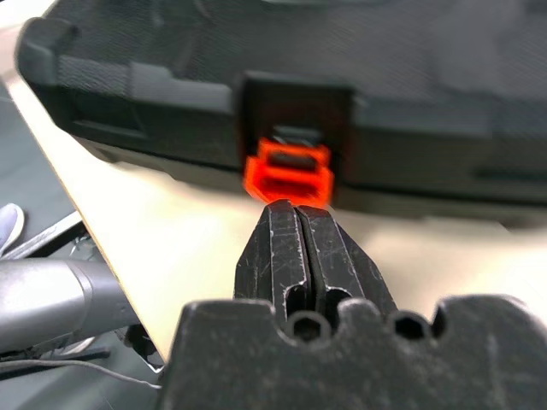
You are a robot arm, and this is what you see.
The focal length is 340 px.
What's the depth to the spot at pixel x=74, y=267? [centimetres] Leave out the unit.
38.4
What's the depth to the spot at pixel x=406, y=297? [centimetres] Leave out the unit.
13.0
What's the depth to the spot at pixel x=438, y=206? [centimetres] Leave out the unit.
12.9
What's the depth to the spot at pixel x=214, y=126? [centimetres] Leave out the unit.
12.2
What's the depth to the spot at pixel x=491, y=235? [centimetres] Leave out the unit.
13.9
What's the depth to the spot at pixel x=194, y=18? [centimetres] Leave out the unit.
13.3
